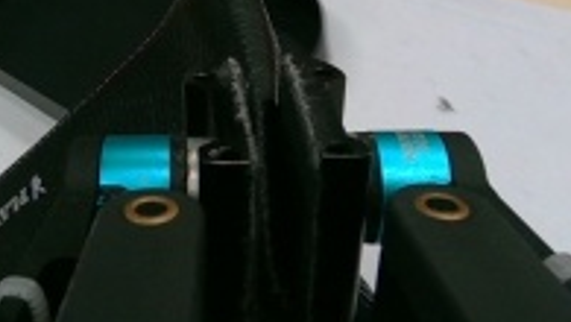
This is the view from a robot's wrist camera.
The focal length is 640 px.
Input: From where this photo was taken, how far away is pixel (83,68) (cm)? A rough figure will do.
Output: around 41 centimeters
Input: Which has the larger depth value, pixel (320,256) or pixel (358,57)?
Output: pixel (358,57)
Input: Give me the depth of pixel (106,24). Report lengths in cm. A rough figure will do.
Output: around 44 centimeters
